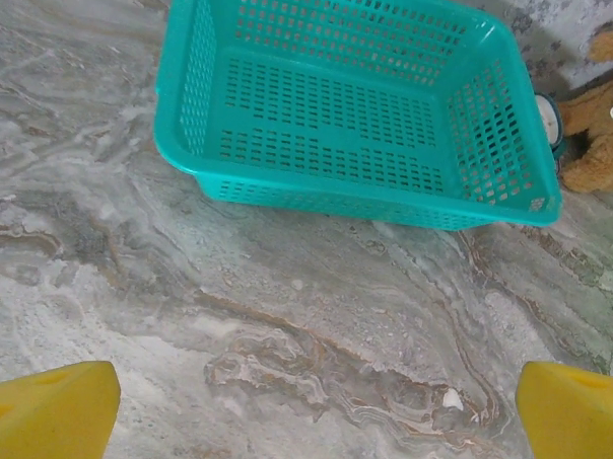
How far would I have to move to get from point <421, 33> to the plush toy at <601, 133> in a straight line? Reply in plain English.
The straight-line distance between point <421, 33> and the plush toy at <601, 133> is 0.271 meters.
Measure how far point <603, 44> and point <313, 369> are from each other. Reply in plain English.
A string stretched from point <603, 44> to point <313, 369> would measure 0.497 meters.
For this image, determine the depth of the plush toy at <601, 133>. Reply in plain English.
Along the camera's viewing axis, the plush toy at <601, 133> is 0.501 meters out.
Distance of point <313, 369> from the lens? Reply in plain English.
Measured from the camera, point <313, 369> is 0.338 meters away.
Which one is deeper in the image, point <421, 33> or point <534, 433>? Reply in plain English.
Between point <534, 433> and point <421, 33>, the more distant from the lens is point <421, 33>.
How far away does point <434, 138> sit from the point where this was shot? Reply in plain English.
The camera is separated from point <434, 138> by 0.488 meters.
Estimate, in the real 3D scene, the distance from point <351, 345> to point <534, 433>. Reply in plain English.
Measured point to point, point <351, 345> and point <534, 433> are 0.276 meters apart.
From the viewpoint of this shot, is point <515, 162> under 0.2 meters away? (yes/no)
no
